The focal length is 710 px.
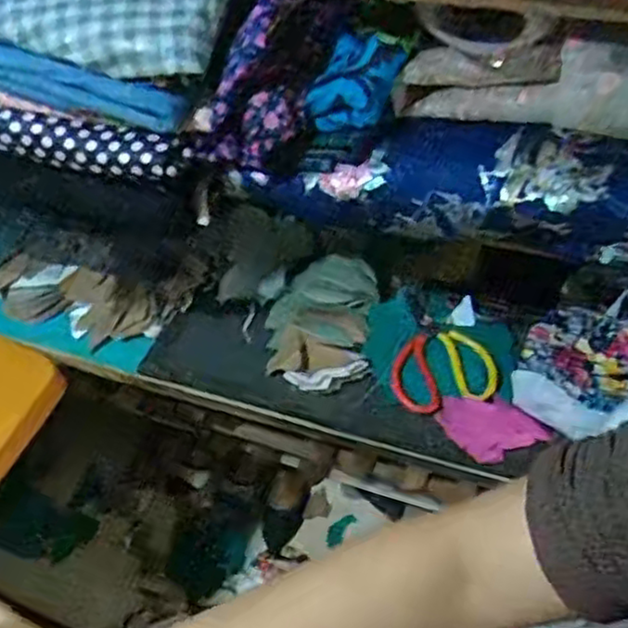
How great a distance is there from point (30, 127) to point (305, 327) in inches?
15.17

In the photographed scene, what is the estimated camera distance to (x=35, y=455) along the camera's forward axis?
1.358 metres

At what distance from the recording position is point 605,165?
586 mm

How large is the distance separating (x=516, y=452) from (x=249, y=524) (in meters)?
0.716

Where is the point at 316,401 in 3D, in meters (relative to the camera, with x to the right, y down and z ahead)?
(0.004, 0.107, 0.862)

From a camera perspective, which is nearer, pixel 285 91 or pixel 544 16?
pixel 544 16

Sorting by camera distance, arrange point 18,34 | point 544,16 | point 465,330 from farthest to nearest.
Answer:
point 465,330 → point 18,34 → point 544,16

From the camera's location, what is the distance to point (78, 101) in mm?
681

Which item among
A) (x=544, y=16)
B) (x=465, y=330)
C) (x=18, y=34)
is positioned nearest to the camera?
(x=544, y=16)

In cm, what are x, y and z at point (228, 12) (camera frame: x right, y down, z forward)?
(-7.6, -26.9, 65.0)

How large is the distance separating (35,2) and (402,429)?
57.0 centimetres

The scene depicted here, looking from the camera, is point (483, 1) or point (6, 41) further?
point (6, 41)

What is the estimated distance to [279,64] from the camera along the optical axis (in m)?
0.641

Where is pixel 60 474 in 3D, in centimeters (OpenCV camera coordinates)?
(-49.0, 31.2, 137.3)

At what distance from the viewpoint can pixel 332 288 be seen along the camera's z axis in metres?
0.916

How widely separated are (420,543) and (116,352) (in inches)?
26.99

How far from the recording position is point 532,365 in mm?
783

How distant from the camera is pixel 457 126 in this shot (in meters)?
0.657

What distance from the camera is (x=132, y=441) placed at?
1368 mm

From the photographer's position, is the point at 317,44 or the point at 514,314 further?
the point at 514,314

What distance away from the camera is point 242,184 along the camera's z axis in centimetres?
73.7

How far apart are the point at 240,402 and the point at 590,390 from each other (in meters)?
0.419

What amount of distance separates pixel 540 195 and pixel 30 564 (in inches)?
47.44
